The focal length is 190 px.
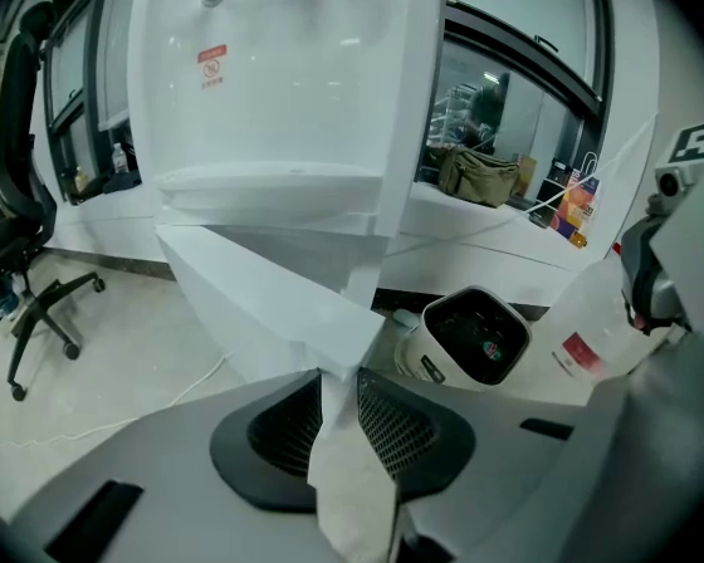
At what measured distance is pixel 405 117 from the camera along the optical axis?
11.6 centimetres

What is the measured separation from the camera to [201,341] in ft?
1.459

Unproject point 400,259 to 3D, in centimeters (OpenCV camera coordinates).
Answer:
(13.8, -6.2, 53.2)

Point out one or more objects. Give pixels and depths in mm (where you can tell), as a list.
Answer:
- white bin (472, 336): 419 mm
- white water dispenser (278, 79)
- office chair (13, 204)
- clear plastic container (591, 312)
- thin cable (101, 429)

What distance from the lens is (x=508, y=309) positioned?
399 millimetres

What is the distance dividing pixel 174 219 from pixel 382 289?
54.9 cm

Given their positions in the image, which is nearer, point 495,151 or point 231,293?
point 231,293

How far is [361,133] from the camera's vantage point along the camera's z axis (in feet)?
0.462

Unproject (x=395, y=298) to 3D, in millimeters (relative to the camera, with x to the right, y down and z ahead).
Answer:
(145, 57, 627)

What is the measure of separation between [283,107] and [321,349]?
200 mm

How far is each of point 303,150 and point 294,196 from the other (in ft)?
0.187

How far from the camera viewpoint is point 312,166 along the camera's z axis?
14.9 cm

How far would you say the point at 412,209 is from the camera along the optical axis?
441 mm

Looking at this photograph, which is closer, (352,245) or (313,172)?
(313,172)

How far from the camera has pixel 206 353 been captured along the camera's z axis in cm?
42.2

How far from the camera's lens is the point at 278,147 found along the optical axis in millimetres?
149

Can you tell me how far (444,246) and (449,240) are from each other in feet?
0.074

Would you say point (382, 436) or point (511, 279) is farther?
point (511, 279)
